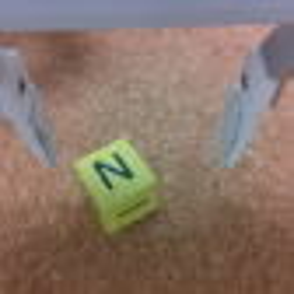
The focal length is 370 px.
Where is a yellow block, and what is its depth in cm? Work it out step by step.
Position in the image: (120, 187)
Edge pixels: (93, 197), (149, 169)
Apparent size = sqrt((149 - 93)^2 + (197 - 169)^2) = 63 px
Physical size ≈ 3.4 cm
Distance = focal length * physical size / apparent size = 370 * 3.4 / 63 = 20.0 cm
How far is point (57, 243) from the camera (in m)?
0.213
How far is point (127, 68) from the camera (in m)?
0.296
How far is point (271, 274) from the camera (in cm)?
20.4
